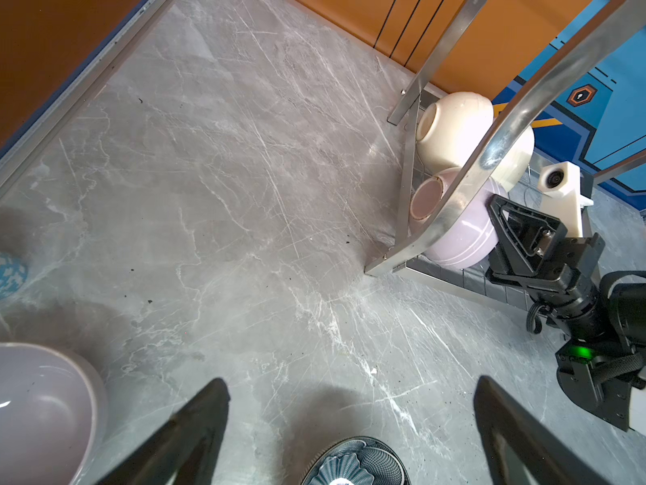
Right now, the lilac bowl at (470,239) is 23.5cm from the gripper tips.
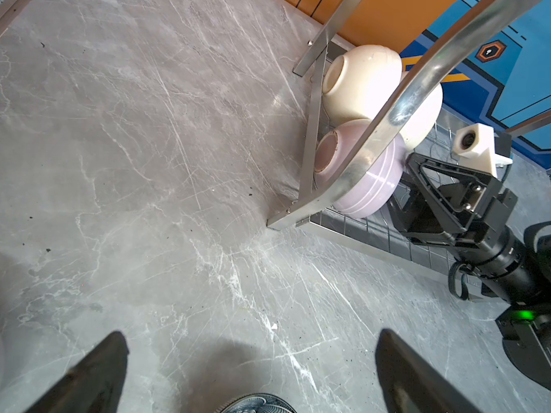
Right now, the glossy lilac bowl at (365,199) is 23.7cm from the gripper tips.
